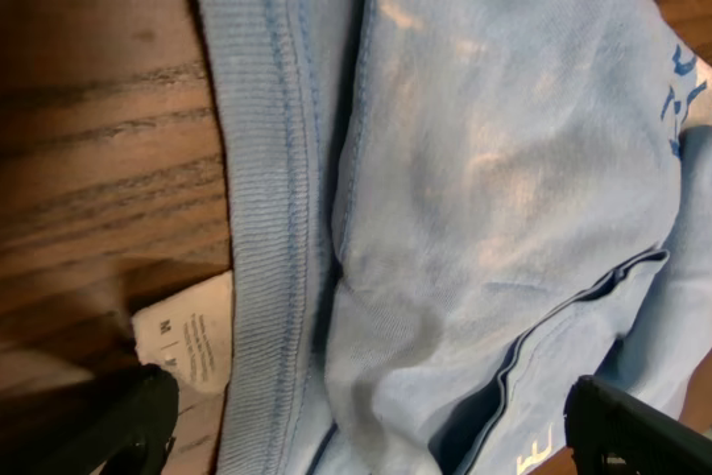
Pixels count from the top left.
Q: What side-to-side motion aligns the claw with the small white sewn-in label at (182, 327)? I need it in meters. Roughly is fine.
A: 0.04 meters to the left, roughly.
